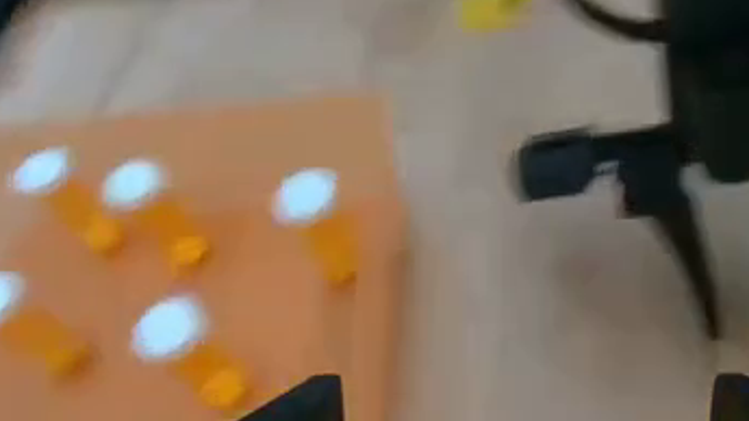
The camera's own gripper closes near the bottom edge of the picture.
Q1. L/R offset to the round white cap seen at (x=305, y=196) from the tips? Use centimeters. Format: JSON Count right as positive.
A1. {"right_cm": -8.3}

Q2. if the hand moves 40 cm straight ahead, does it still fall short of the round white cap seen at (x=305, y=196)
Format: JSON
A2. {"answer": false}

